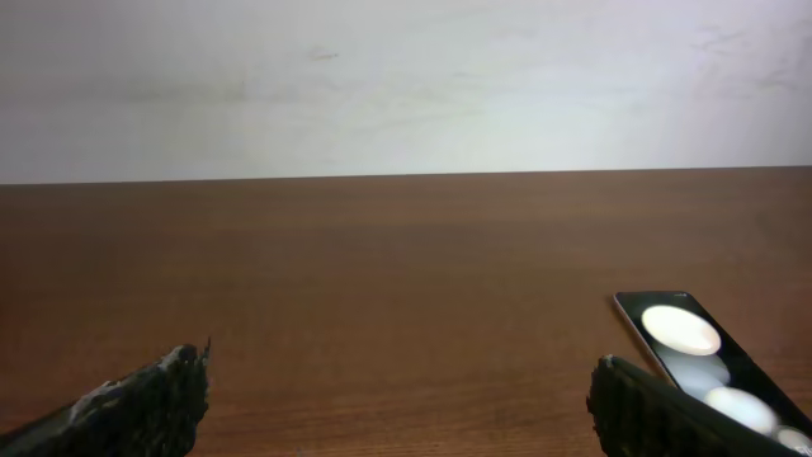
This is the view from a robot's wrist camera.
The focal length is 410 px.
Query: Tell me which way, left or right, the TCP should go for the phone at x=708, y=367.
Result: right
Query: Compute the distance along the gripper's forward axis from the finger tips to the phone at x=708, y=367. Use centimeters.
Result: approx. 15.8 centimeters
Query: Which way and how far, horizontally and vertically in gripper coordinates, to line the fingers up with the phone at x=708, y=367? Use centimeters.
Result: right: 22.5 centimeters; down: 15.4 centimeters
